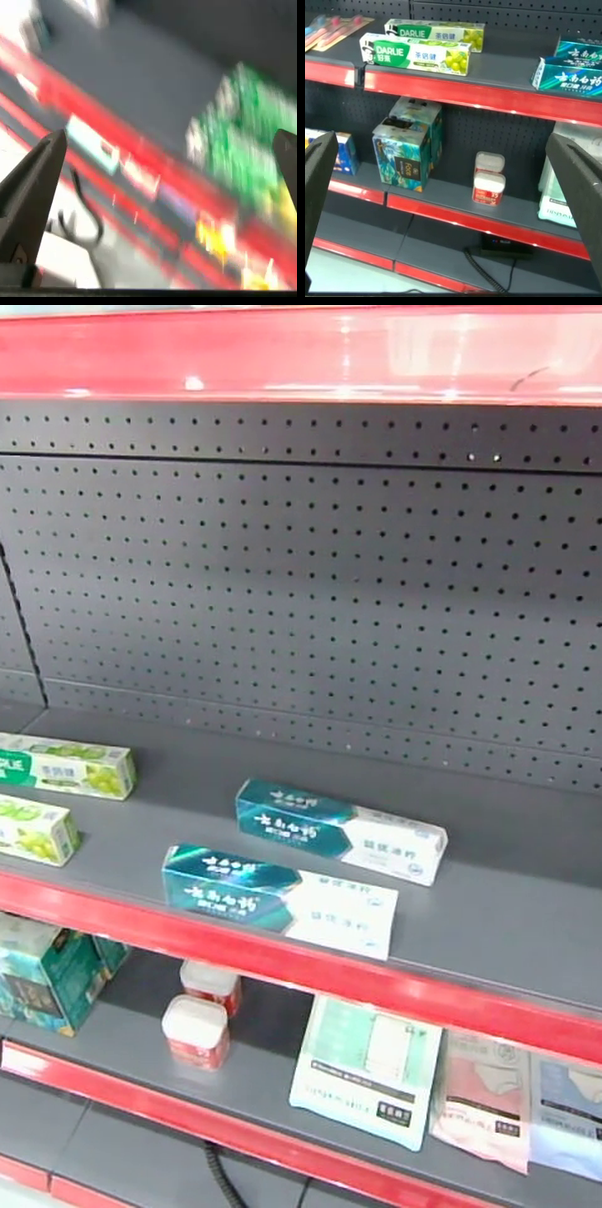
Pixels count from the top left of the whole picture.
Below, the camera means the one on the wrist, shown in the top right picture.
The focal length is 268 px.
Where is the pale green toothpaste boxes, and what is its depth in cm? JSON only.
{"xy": [416, 54], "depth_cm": 50.2}
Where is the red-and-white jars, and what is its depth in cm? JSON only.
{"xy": [487, 178], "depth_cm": 73.0}
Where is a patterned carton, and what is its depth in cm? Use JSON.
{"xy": [406, 142], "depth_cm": 67.2}
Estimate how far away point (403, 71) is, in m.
0.516
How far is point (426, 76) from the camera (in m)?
0.503
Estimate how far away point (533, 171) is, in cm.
83.1
